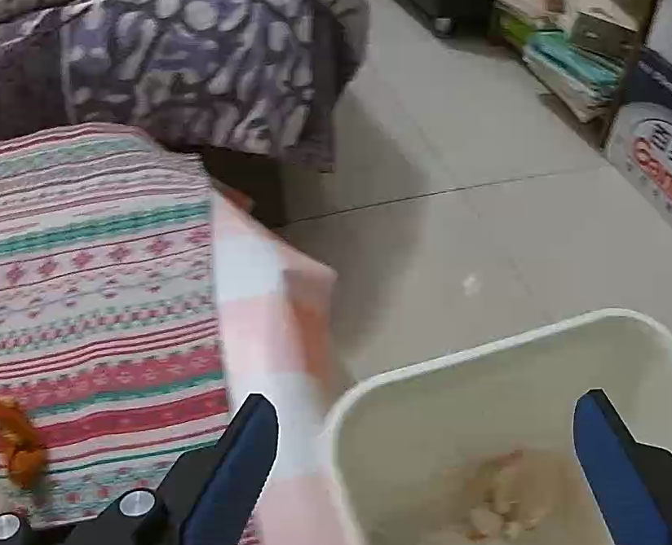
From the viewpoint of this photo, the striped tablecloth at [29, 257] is 0.319 meters away.
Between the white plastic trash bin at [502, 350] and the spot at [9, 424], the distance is 0.277 meters.
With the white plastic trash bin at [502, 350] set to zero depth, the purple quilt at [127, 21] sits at 0.183 meters.
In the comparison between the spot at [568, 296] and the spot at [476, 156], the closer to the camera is the spot at [568, 296].
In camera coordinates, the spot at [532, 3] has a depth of 0.932 meters.
